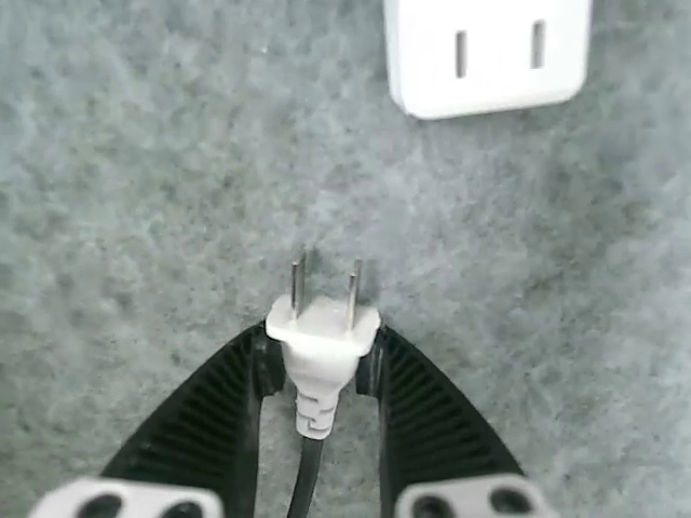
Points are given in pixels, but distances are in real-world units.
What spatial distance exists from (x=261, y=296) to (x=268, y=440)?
0.05 m

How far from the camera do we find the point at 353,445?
0.14m

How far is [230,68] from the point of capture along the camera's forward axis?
0.09m

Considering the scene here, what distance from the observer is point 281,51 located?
0.304 feet

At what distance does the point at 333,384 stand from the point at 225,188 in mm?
51

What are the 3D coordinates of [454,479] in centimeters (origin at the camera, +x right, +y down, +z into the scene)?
(1.6, 3.5, 7.8)

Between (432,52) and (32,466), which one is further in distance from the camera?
(32,466)

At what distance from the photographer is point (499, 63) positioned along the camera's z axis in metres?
0.08

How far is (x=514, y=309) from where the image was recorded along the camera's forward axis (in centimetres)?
12.1

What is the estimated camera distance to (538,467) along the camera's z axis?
0.477 ft

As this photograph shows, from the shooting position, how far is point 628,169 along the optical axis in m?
0.11

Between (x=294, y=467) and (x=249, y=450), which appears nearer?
(x=249, y=450)

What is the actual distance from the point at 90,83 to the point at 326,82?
0.04 meters

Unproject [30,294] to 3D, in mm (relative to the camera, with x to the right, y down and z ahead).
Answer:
(-74, 8, 111)

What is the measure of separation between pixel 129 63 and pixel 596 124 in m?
0.09

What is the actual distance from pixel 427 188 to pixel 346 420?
6.8 centimetres

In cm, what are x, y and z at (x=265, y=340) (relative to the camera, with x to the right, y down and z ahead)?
(-2.1, 1.8, 11.0)

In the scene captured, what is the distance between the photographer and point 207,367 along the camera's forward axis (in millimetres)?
101

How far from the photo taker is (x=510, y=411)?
0.444ft

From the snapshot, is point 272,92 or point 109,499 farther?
point 272,92

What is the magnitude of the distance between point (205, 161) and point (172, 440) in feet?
0.18

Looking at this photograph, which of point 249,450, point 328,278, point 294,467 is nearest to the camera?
point 249,450

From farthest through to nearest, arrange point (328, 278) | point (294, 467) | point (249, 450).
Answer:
point (294, 467)
point (328, 278)
point (249, 450)
